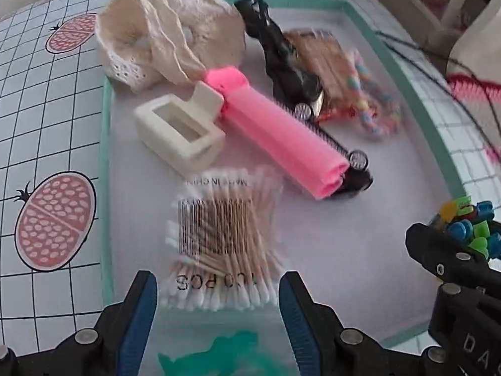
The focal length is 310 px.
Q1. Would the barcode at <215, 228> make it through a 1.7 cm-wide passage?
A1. No.

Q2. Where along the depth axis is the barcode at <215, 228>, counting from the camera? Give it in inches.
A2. 5.7

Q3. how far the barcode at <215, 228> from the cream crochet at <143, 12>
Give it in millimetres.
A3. 147

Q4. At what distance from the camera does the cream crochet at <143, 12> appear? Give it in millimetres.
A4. 171

